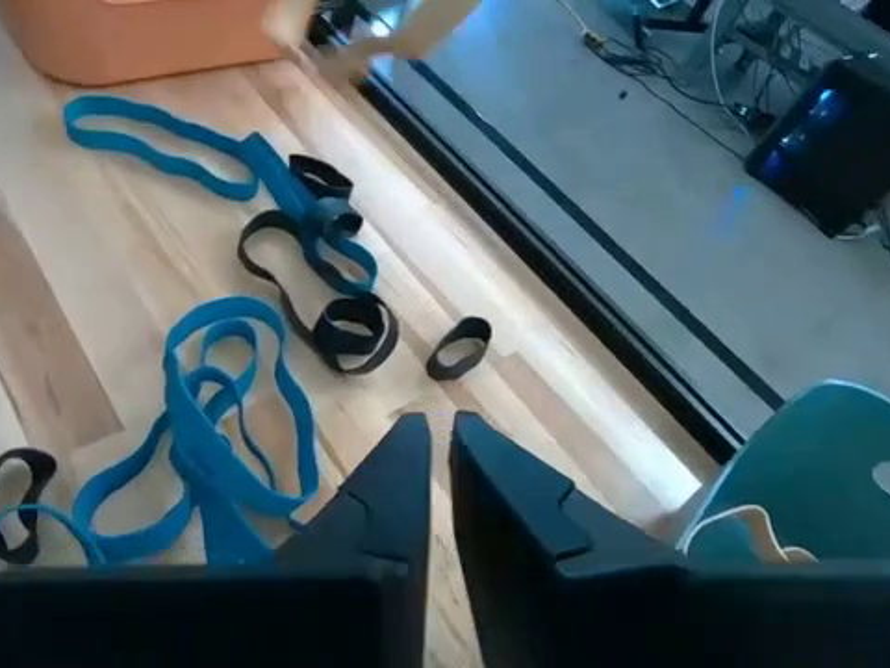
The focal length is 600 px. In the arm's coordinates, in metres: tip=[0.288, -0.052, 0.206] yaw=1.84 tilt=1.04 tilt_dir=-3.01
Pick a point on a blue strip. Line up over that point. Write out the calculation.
Blue strip: at (253, 151)
Going straight down, the gripper lands at: (305, 657)
Gap right in the image ≈ -0.071 m
Gap up in the image ≈ 0.335 m
Image right, in the arm's axes = (cos(yaw), sin(yaw)) = (cos(1.84), sin(1.84)) = (-0.266, 0.964)
Image up, in the arm's axes = (-sin(yaw), cos(yaw)) = (-0.964, -0.266)
Move = gap right × image right + gap up × image up = -0.071 × (-0.266, 0.964) + 0.335 × (-0.964, -0.266) = (-0.304, -0.158) m
Goal = tip + move = (0.288, -0.052) + (-0.304, -0.158) = (-0.016, -0.210) m
Length of the move = √((-0.304)² + (-0.158)²) = 0.343 m
Lined up to begin with (within 0.02 m)? 0.343 ≥ 0.02, so no
